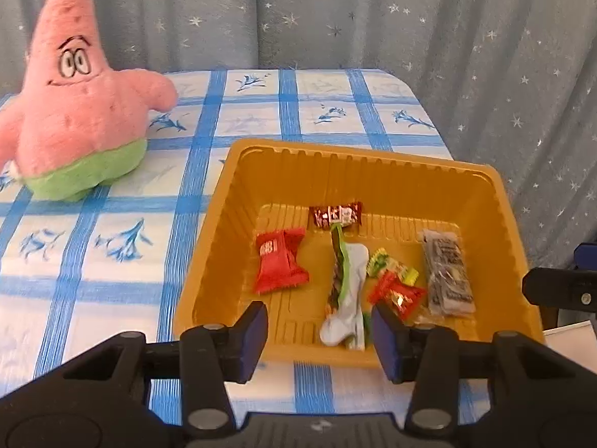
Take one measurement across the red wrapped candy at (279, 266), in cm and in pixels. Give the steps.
True span ≈ 5.6 cm
Endpoints: (276, 230), (281, 290)
Span in pixels = √((281 − 276)² + (290 − 230)²) = 60 px
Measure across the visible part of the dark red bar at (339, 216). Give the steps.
True span ≈ 5.1 cm
Endpoints: (310, 219), (361, 214)
Span in pixels = √((361 − 310)² + (219 − 214)²) = 51 px
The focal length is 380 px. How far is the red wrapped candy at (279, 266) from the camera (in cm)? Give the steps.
Depth = focal length × true span ÷ span in pixels = 380 × 5.6 ÷ 60 = 35.5 cm
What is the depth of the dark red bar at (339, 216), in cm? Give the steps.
Depth = focal length × true span ÷ span in pixels = 380 × 5.1 ÷ 51 = 38.0 cm
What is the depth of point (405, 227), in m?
0.40
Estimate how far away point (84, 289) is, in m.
0.31
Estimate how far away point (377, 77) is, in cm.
64.0
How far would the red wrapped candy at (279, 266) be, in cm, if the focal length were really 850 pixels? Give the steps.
Depth = focal length × true span ÷ span in pixels = 850 × 5.6 ÷ 60 = 79.3 cm
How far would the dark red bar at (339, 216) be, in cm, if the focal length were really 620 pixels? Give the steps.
Depth = focal length × true span ÷ span in pixels = 620 × 5.1 ÷ 51 = 62.0 cm
